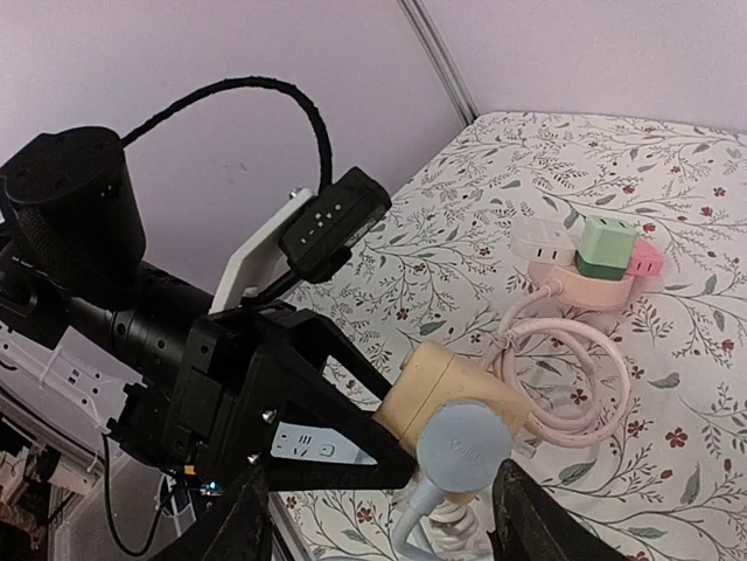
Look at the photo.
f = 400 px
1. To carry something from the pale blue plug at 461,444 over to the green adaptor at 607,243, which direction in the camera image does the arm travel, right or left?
right
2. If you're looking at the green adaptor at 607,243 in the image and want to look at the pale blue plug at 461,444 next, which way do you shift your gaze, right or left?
left
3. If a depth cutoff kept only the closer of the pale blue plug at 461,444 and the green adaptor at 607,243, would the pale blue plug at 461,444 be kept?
yes
